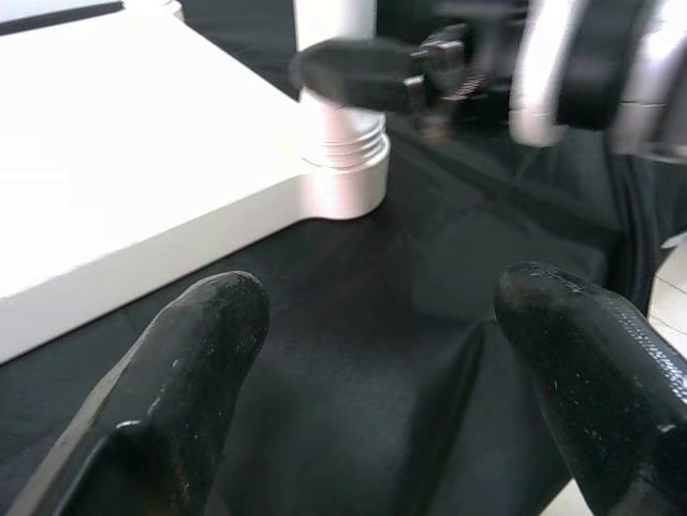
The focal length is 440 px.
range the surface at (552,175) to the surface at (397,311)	15 cm.
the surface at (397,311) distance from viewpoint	21 cm.
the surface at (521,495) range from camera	16 cm.
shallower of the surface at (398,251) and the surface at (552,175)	The surface at (398,251).
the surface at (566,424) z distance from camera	7 cm.
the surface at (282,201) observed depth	23 cm.
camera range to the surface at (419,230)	24 cm.
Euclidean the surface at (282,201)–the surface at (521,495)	17 cm.
